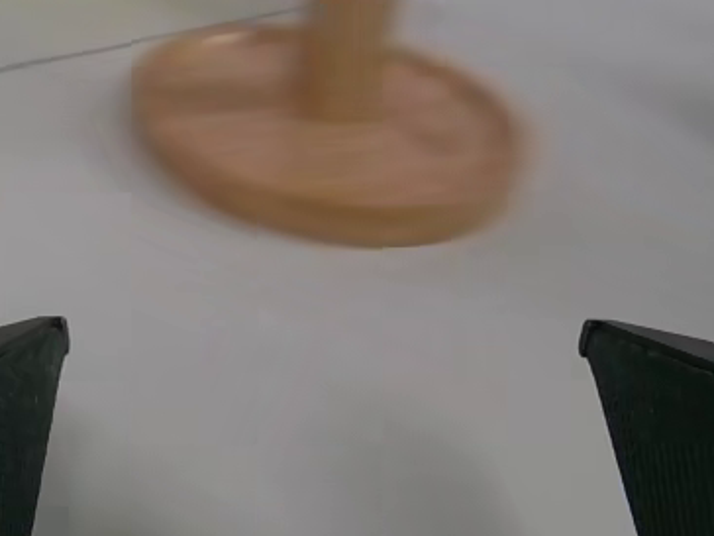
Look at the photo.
Give me the depth of the surface at (59, 352). [mm] About 96mm
Work out which of the surface at (308, 236) and the surface at (705, 464) is closer to the camera. The surface at (705, 464)
Tell me the distance between the camera and the surface at (483, 120). [mm] About 265mm
